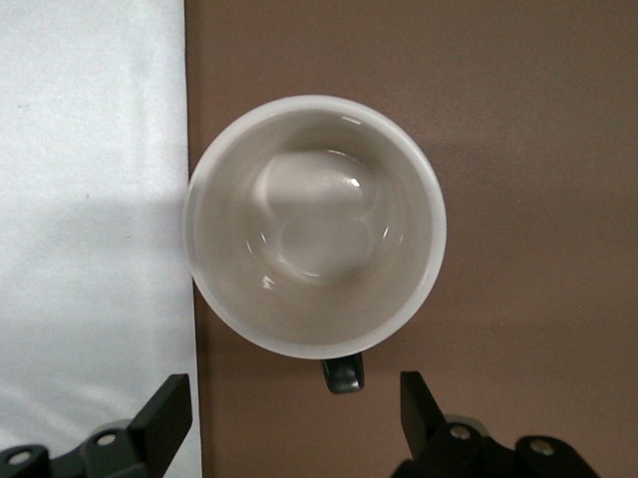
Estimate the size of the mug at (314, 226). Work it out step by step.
Physical span ~ 10.0 cm
Opposite edges: (204, 153), (423, 299)
Span in the image = sqrt((423 - 204)**2 + (299 - 153)**2) = 263 px
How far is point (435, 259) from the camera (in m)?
0.148
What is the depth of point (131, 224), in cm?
22.9
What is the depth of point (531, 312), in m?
0.226
